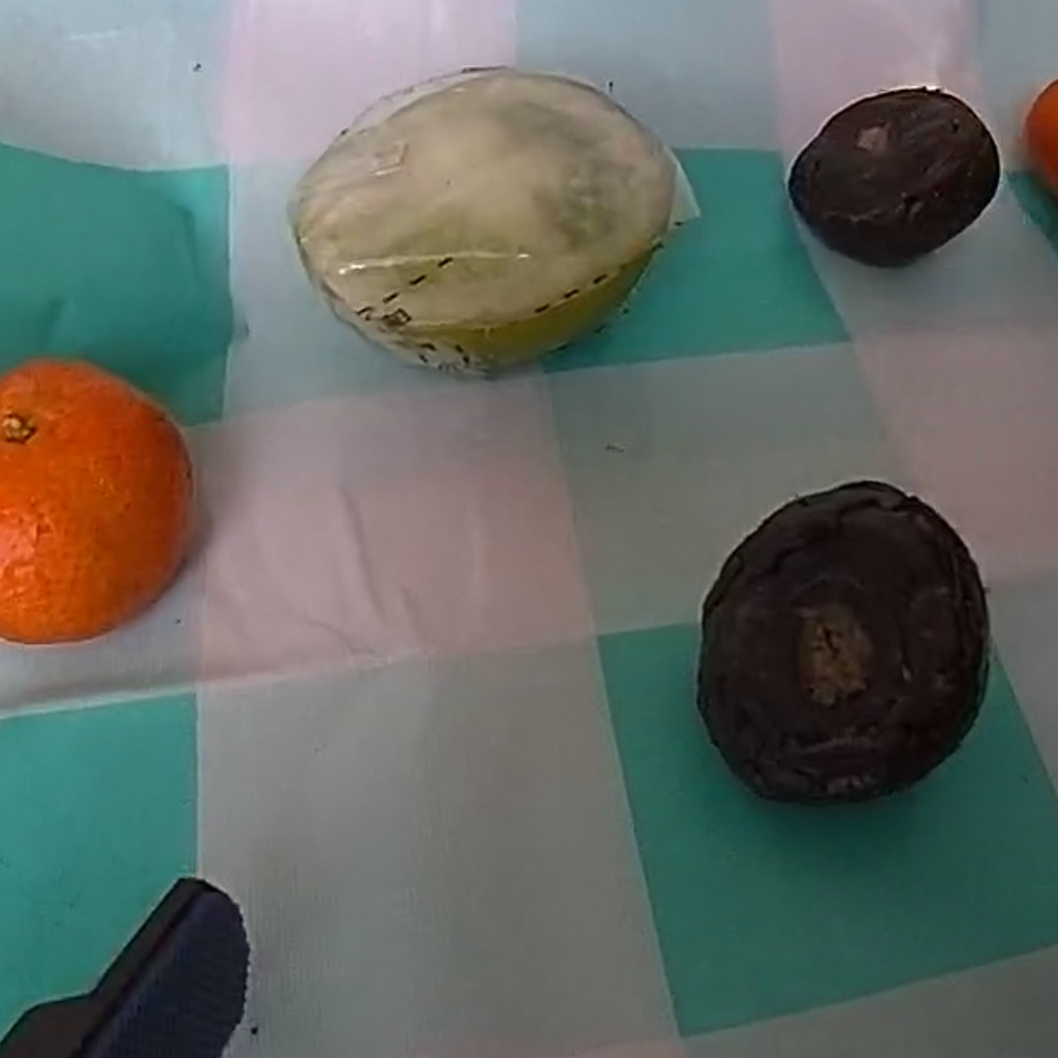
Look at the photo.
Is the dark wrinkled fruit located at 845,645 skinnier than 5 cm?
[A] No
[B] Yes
[B] Yes
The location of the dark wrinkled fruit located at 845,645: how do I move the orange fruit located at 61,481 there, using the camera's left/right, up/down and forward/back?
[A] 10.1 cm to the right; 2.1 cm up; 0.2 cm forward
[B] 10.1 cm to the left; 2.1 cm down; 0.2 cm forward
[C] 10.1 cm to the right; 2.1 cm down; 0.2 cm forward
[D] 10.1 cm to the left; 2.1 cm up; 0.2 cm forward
[C] 10.1 cm to the right; 2.1 cm down; 0.2 cm forward
